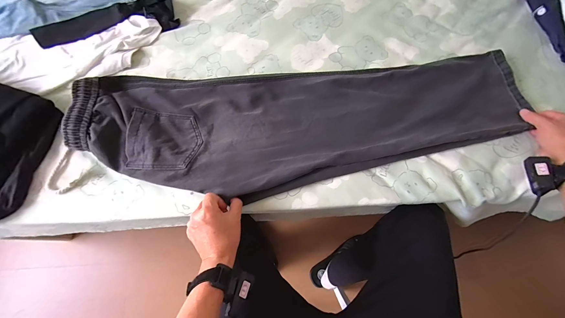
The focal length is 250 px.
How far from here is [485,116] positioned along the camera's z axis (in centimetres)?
56.5

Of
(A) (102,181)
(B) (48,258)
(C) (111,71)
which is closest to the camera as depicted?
(A) (102,181)

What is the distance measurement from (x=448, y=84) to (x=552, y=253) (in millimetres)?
531

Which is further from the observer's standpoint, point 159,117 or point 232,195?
point 159,117

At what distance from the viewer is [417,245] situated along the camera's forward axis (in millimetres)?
591

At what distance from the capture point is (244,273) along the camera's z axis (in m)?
0.432

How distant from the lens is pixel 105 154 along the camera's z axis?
0.519m

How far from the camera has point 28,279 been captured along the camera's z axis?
101.3cm

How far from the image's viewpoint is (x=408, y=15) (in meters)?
0.688

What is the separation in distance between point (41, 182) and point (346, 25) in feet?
2.715

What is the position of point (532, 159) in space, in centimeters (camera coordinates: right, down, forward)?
(48.2, 0.2, 47.8)

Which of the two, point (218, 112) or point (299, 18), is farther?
point (299, 18)

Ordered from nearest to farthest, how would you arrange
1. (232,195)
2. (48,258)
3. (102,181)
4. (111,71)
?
(232,195)
(102,181)
(111,71)
(48,258)

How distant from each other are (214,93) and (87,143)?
11.10 inches

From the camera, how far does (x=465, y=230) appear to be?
78.7 centimetres

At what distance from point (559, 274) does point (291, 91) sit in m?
0.838

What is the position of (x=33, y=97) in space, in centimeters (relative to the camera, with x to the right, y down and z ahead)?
(-56.2, -13.9, 56.0)

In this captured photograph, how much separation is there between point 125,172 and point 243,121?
27.1 cm

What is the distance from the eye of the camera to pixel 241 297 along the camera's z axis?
0.411m

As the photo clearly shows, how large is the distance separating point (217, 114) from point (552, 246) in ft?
2.996

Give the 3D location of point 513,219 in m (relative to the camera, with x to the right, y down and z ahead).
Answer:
(0.638, 0.167, 0.685)

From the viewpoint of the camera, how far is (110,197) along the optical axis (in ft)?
1.713
